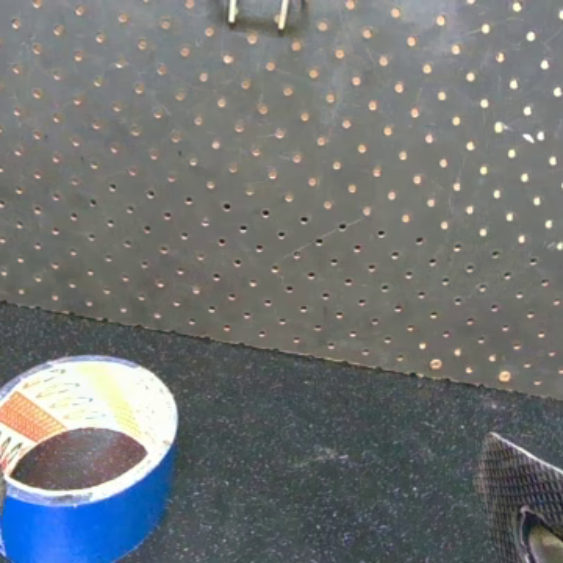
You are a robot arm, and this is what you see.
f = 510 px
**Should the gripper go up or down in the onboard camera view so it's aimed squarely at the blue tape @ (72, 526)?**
down

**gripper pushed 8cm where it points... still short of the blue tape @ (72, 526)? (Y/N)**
N

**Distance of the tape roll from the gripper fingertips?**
19.5cm

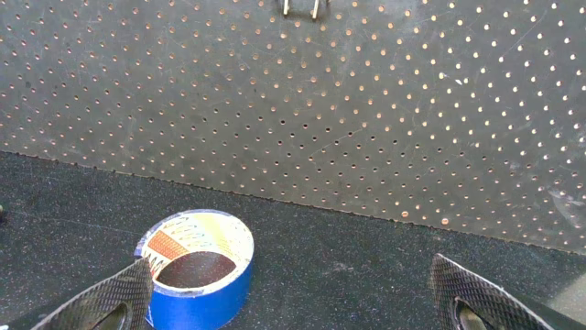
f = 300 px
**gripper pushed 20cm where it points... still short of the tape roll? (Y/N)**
N

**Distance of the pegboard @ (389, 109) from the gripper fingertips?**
25.8cm

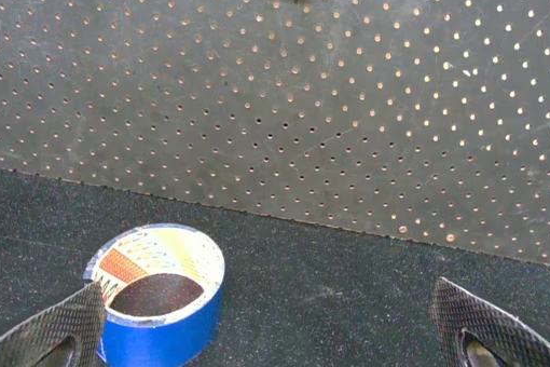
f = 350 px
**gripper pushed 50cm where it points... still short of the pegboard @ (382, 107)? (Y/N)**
N

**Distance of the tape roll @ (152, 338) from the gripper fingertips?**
13.5cm

